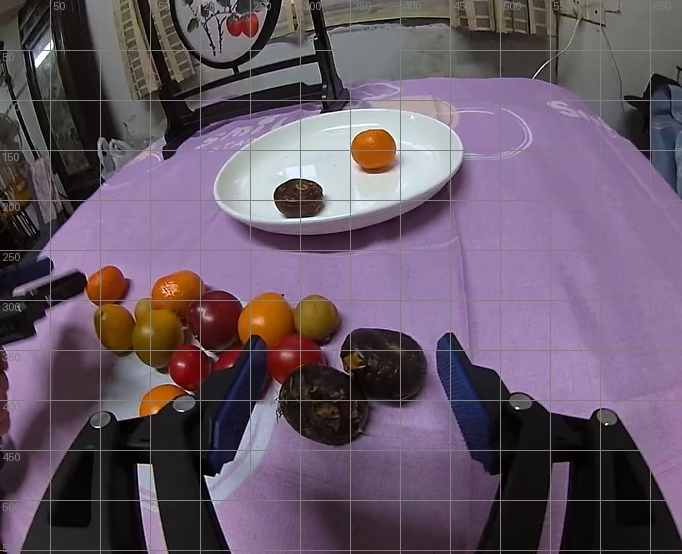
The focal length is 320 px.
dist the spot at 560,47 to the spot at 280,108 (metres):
0.966
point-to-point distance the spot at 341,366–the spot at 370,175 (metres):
0.202
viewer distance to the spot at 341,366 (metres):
0.176
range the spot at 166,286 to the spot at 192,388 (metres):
0.082
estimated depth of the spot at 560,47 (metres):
0.657
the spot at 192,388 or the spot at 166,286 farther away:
spot at 166,286
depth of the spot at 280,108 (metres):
0.532
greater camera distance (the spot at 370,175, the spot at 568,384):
spot at 370,175
